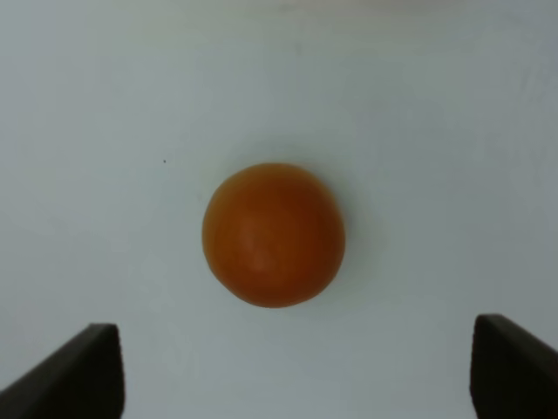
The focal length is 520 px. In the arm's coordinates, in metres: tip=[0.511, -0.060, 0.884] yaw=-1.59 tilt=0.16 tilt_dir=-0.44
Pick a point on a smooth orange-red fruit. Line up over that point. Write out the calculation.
Smooth orange-red fruit: pixel (274, 234)
Spot straight below the gripper: (272, 224)
Gap right in the picture: about 0.000 m
Gap up in the picture: about -0.004 m
Picture right, in the arm's axes = (cos(yaw), sin(yaw)) = (cos(-1.59), sin(-1.59)) = (-0.019, -1.000)
Picture up, in the arm's axes = (-sin(yaw), cos(yaw)) = (1.000, -0.019)
Move = gap right * picture right + gap up * picture up = 0.000 * (-0.019, -1.000) + (-0.004) * (1.000, -0.019) = (-0.004, 0.000) m
New position = tip + move = (0.511, -0.060) + (-0.004, 0.000) = (0.507, -0.060) m
Distance to move = sqrt((-0.004)^2 + 0.000^2) = 0.004 m
Lined up before moving (within 0.02 m)? 0.004 < 0.02, so yes
